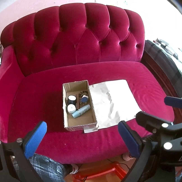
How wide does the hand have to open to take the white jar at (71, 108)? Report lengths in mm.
~37 mm
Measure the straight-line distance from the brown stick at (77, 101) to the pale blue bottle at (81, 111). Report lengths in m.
~0.052 m
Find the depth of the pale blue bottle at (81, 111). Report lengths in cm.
~35.5 cm
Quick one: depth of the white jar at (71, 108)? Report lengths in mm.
~354 mm
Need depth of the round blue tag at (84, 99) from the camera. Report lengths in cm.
~37.7 cm
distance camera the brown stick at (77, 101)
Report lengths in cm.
~38.5 cm
